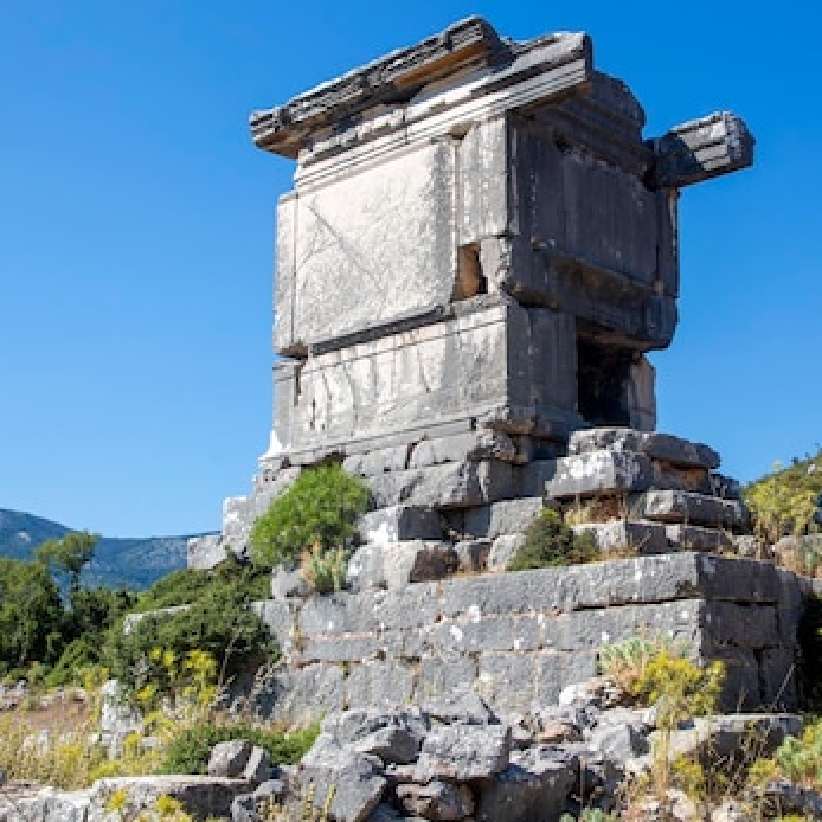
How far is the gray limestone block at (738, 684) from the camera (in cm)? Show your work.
Edges: (737, 647), (737, 712)
Actual span ≈ 35.9 cm
Span in the image = 712 - 647 = 65 px
Focal length ≈ 1410 px
Distance = focal length * actual span / span in the image = 1410 * 35.9 / 65 = 778.8 cm
